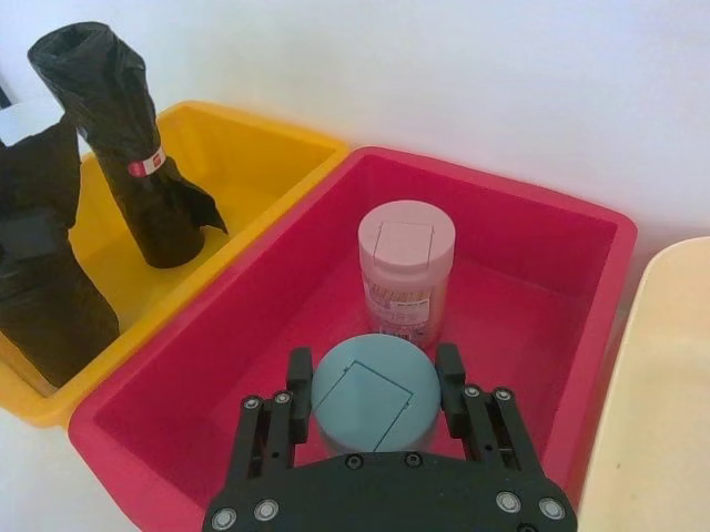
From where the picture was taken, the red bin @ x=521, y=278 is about 296 millimeters away.
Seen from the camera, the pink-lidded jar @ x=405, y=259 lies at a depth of 212 millimeters.
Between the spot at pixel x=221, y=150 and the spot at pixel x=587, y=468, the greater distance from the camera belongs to the spot at pixel x=221, y=150.
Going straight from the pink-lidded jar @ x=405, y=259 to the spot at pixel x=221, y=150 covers 242 millimeters.
